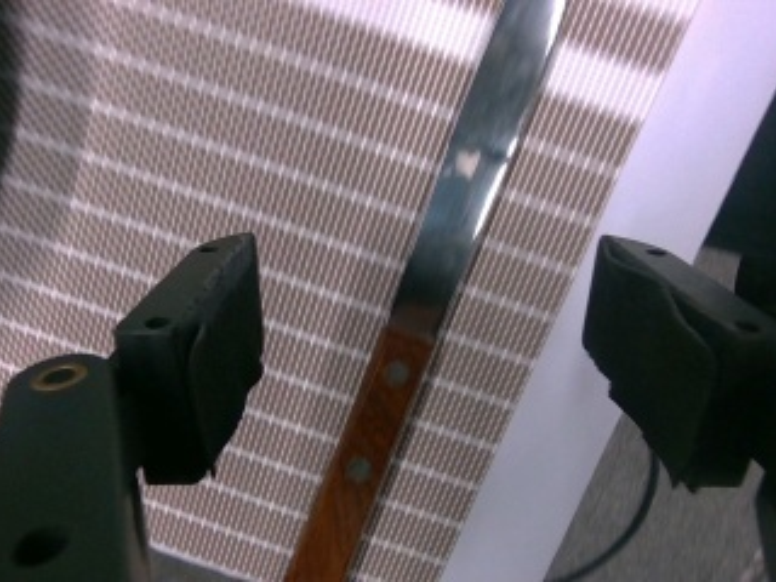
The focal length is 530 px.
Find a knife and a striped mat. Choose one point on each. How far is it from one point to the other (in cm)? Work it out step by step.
Knife: pixel (425, 280), depth ≈ 12.8 cm
Striped mat: pixel (238, 146), depth ≈ 12.7 cm
Gap across the image ≈ 5.6 cm
Depth gap = 12.8 − 12.7 = 0.1 cm
Distance = √(gap across the image² + depth gap²) = √(5.6² + 0.1²) = 5.6 cm
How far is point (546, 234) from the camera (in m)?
0.125
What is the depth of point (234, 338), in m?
0.090
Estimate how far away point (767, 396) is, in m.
0.073
